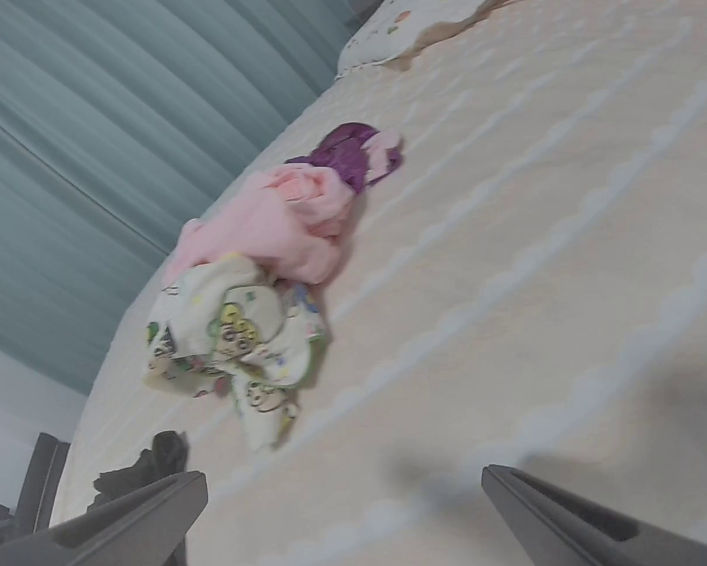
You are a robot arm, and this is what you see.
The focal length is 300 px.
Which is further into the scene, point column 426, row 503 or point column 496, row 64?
point column 496, row 64
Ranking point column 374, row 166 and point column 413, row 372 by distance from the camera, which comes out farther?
point column 374, row 166
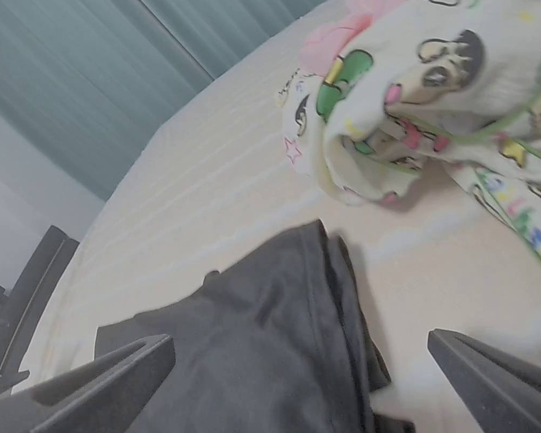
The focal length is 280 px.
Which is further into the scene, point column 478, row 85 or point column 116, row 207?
point column 116, row 207
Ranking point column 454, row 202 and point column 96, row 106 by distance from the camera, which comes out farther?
point column 96, row 106
